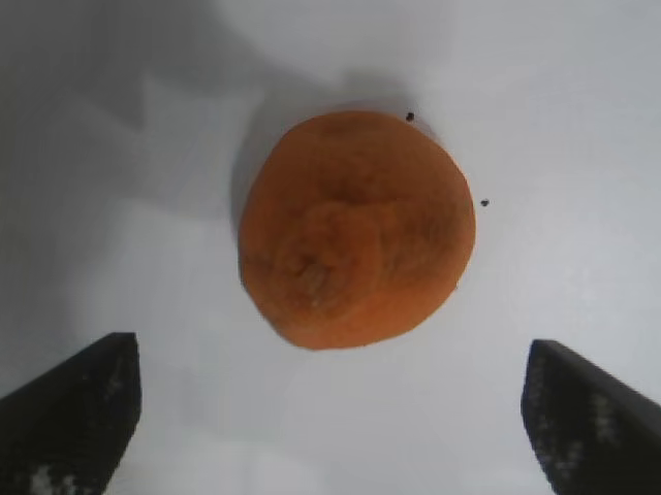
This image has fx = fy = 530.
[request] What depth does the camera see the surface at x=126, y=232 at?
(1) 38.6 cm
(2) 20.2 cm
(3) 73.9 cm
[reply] 2
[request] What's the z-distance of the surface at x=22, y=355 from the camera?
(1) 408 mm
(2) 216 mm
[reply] 2
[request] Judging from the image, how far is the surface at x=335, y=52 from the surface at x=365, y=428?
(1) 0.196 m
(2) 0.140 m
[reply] 2
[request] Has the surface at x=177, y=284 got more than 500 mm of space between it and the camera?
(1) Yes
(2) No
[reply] 2
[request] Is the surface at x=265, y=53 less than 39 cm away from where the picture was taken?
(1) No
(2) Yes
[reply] 2
